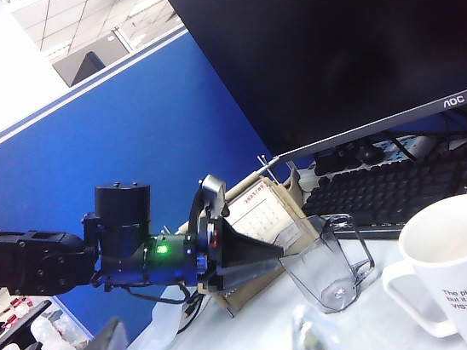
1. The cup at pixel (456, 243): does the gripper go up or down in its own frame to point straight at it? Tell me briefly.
The gripper should go down.
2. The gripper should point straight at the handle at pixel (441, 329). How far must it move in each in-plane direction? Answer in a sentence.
To aim the arm at the handle at pixel (441, 329), jog it 0.187 metres to the right and 0.232 metres down.
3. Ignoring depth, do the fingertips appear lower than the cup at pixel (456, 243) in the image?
Yes.
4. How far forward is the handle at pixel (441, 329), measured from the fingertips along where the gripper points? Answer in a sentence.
To be level with the handle at pixel (441, 329), the gripper must still advance 0.171 metres.
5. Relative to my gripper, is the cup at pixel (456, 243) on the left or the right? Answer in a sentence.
In this image, the cup at pixel (456, 243) sits on the gripper's right.
